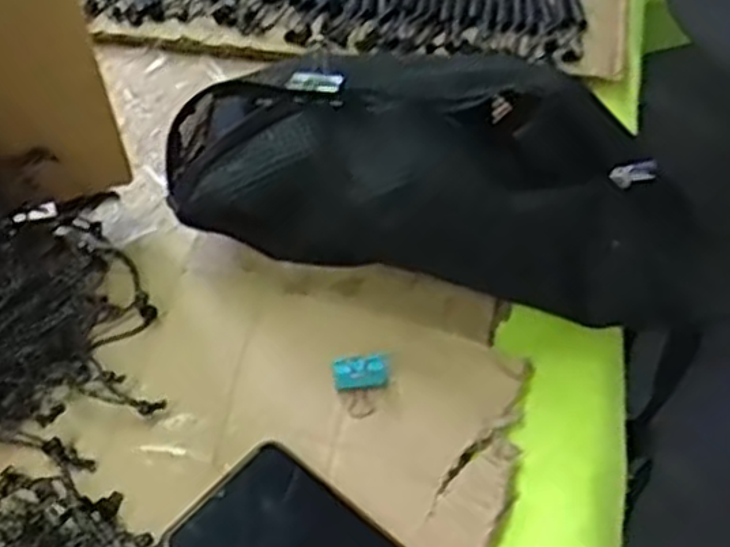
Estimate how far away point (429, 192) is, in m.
0.440
